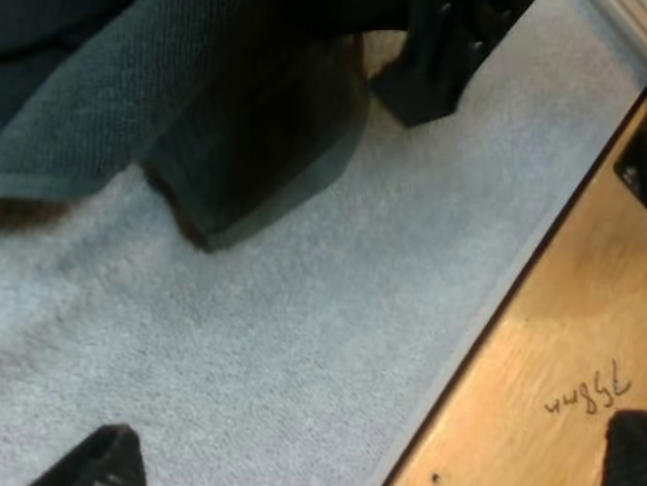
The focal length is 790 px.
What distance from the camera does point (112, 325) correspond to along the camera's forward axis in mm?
302

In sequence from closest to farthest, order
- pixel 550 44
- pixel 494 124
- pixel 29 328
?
pixel 29 328 → pixel 494 124 → pixel 550 44

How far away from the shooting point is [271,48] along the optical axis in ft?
1.020

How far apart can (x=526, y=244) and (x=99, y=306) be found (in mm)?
235

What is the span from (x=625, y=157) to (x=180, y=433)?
0.338 m

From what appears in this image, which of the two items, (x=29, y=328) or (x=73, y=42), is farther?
(x=73, y=42)

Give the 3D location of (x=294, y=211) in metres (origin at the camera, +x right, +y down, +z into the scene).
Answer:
(-0.013, -0.014, 0.362)

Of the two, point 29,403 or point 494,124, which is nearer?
point 29,403

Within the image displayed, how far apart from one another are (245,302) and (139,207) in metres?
0.058

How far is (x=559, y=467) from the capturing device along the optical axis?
389 millimetres

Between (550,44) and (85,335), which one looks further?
(550,44)

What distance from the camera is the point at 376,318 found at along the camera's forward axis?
364mm

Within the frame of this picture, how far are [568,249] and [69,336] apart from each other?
0.918 ft

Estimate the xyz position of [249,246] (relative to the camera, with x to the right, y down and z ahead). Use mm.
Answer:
(-32, 2, 344)

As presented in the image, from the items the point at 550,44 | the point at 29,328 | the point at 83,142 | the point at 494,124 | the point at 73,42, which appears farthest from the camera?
the point at 550,44

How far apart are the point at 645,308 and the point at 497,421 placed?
14.3cm

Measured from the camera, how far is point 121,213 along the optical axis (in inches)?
12.62

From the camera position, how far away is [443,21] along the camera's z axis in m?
0.234

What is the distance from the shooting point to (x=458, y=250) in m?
0.404

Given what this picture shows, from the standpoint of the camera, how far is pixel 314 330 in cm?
34.5

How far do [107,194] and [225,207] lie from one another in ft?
0.154

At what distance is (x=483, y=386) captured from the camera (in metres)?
0.382

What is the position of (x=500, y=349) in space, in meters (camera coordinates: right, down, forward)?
(0.089, 0.054, 0.396)
